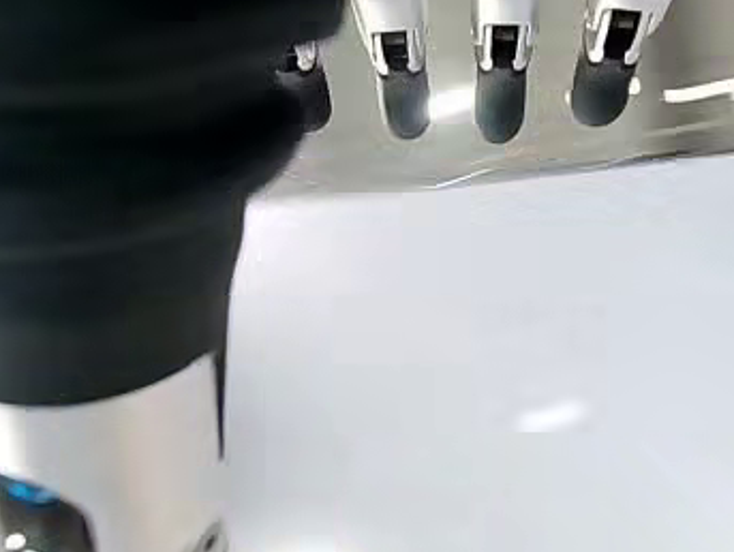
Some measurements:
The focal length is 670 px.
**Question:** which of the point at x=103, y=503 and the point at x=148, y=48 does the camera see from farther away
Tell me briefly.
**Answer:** The point at x=103, y=503 is further away.

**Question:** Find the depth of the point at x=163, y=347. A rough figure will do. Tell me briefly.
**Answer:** It's 0.06 metres away.

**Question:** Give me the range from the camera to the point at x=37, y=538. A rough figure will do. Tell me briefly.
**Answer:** 0.07 metres.

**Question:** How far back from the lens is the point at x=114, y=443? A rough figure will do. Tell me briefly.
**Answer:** 0.07 metres.

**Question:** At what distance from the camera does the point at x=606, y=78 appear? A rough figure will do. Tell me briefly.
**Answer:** That's 0.17 metres.

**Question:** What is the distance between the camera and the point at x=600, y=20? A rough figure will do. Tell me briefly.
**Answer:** Roughly 0.16 metres from the viewpoint.

